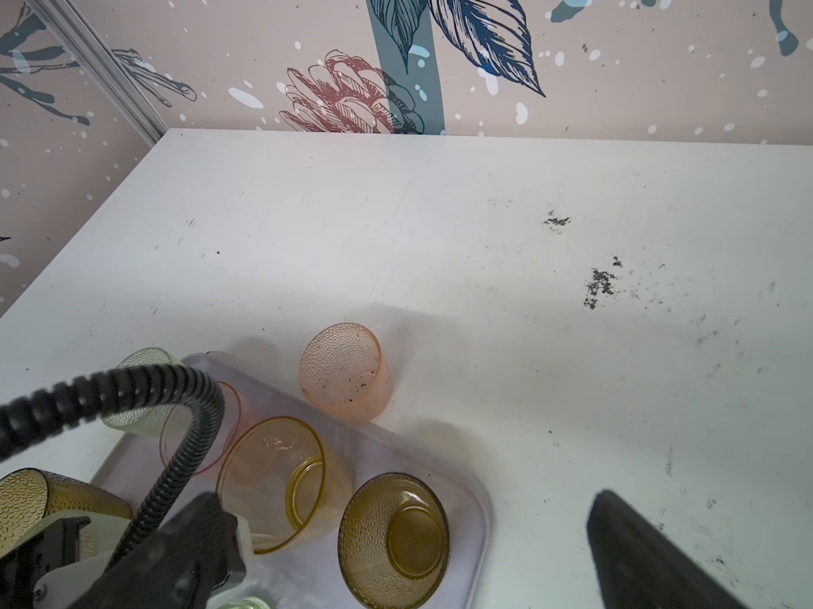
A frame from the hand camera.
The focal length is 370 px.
Q: Would moving the gripper 5.5 cm in its pointing direction leave it still before the tray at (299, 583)? Answer yes or no.
A: Yes
Q: For the tray, give the up-or-down offset from the gripper's boresight in the wrist image. In cm, please. Answer in a sentence.
A: To bring the jaws onto the tray vertically in the wrist view, the gripper should travel 24.7 cm down.
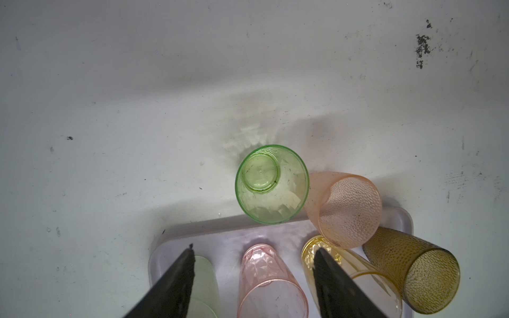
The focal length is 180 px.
Q: Would moving the gripper 11 cm in its pointing direction leave it still before the amber faceted tumbler at (421, 266)? Answer yes or no.
A: No
Q: For the amber faceted tumbler at (421, 266), give the up-or-down offset from the gripper's boresight in the wrist image. In cm, please. Answer in a sentence.
A: To bring the jaws onto the amber faceted tumbler at (421, 266) vertically in the wrist view, the gripper should travel 10.4 cm down.
